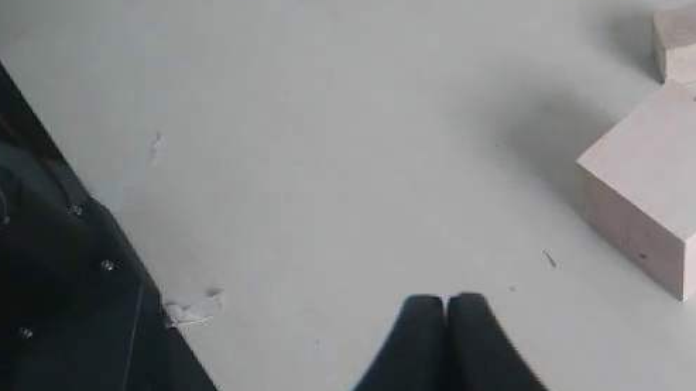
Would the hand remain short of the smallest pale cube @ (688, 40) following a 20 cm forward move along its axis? Yes
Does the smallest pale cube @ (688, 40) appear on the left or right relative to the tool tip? Right
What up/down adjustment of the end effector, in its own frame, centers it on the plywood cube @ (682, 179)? Down: 7.2 cm
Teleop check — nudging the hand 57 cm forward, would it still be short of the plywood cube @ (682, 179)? No
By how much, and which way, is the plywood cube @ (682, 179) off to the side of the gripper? Right: 13.5 cm
